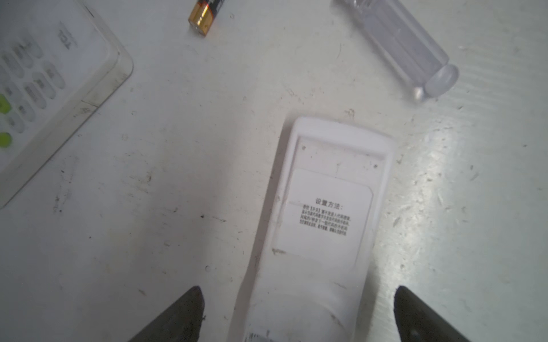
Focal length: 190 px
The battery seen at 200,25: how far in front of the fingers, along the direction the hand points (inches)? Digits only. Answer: 3.2
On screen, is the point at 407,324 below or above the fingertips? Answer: below
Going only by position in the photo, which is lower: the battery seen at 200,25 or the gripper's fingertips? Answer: the gripper's fingertips
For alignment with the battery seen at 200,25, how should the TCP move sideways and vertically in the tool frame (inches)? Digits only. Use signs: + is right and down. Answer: [-2.1, -4.6]
